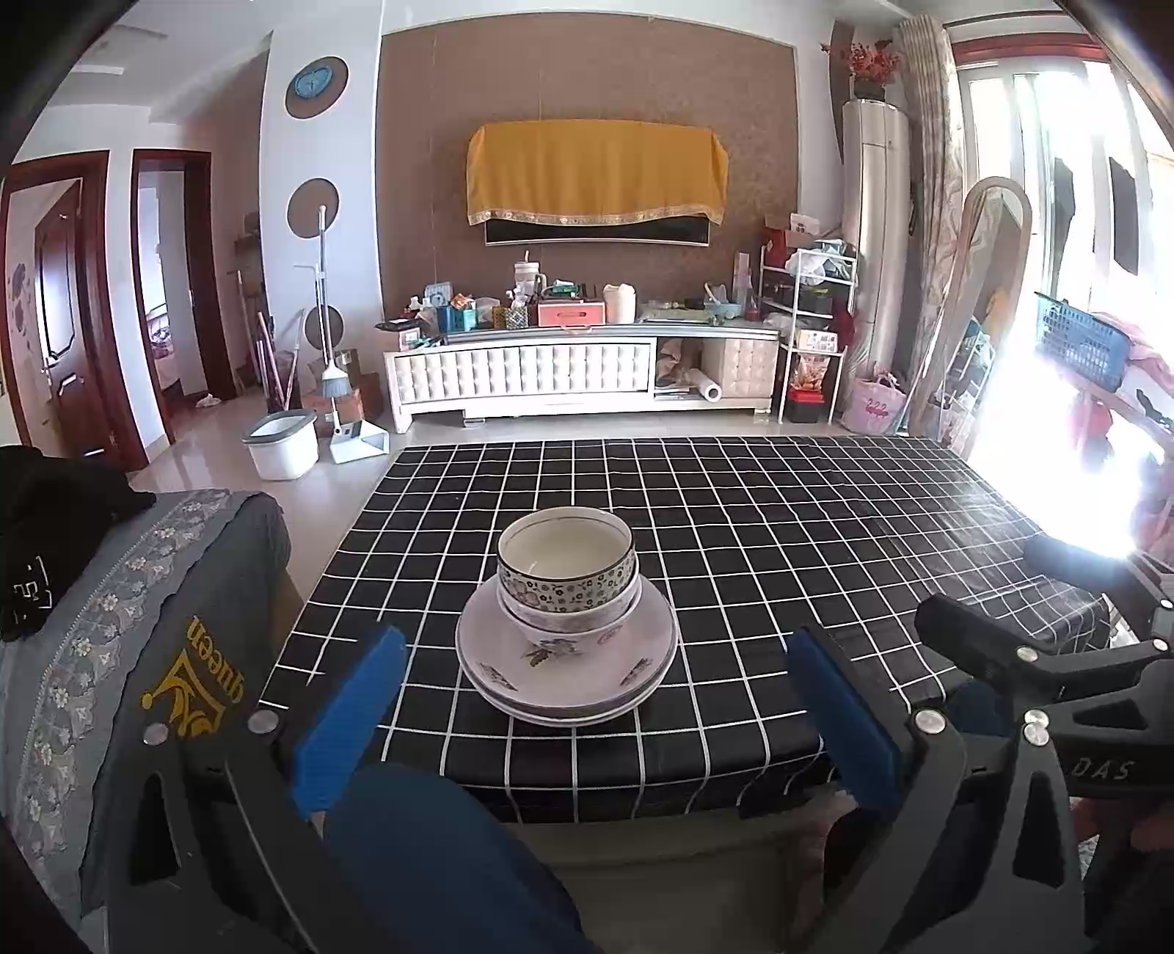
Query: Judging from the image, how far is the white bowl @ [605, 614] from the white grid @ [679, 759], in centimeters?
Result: Around 13.2 centimeters.
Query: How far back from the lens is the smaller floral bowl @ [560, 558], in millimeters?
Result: It's roughly 350 millimeters from the lens.
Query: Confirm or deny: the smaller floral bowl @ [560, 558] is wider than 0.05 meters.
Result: Yep.
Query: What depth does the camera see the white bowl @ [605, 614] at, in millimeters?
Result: Depth: 309 millimeters.
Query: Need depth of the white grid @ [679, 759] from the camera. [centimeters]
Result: 29.4 centimeters, roughly.
